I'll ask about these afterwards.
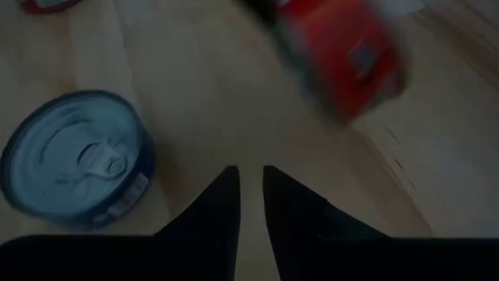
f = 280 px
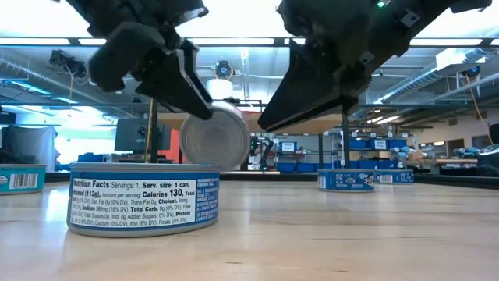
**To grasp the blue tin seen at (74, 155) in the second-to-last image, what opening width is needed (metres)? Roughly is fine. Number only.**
0.09

